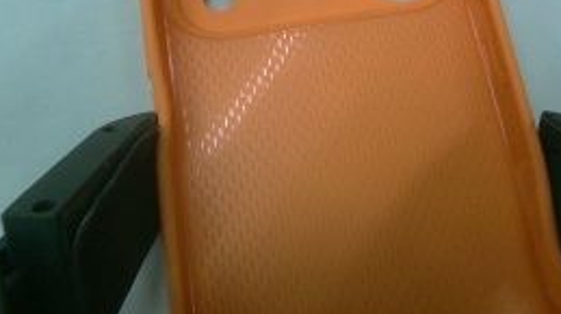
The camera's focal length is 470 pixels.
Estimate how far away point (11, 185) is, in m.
0.101
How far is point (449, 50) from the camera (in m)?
0.097
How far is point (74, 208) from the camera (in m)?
0.063
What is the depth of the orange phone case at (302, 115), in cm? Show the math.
Real size ≈ 6.8 cm
Endpoints: (164, 129), (524, 95)
Apparent size = √((524 − 164)² + (129 − 95)²) = 362 px
Depth = focal length × real size ÷ apparent size = 470 × 6.8 ÷ 362 = 8.8 cm
